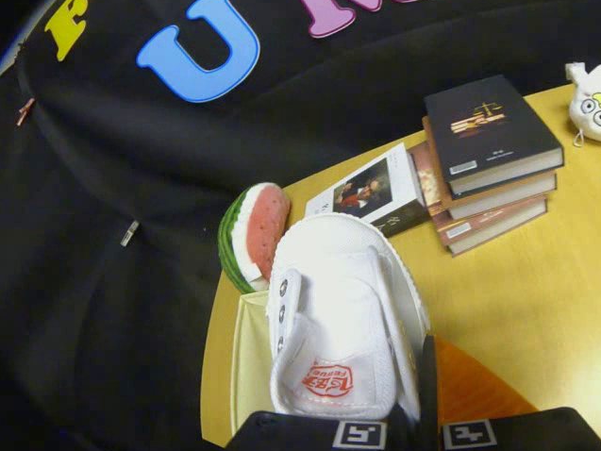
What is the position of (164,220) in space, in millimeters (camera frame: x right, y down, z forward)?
(-501, -17, 1043)

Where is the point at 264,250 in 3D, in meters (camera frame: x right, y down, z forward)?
(-0.080, 0.061, 0.670)

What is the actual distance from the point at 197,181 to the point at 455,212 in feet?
2.536

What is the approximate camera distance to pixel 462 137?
39.1 cm

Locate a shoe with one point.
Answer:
(341, 320)

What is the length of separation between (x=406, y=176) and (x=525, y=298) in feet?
0.953

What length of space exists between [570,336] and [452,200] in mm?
267

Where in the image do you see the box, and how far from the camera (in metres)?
(250, 358), 0.397 metres

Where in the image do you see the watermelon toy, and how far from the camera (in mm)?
(254, 233), 663 mm

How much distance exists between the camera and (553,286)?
0.960 feet

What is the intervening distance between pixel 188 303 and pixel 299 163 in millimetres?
693

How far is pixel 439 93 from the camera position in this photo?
1.679 feet

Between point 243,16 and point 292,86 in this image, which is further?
point 292,86

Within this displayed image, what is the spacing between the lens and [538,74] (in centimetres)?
53.5

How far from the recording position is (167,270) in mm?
1068

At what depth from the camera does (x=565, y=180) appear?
350 millimetres

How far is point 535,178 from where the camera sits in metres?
0.314

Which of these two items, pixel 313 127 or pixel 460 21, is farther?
pixel 313 127

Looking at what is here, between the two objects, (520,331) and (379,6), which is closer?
(520,331)

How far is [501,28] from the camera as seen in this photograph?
472mm
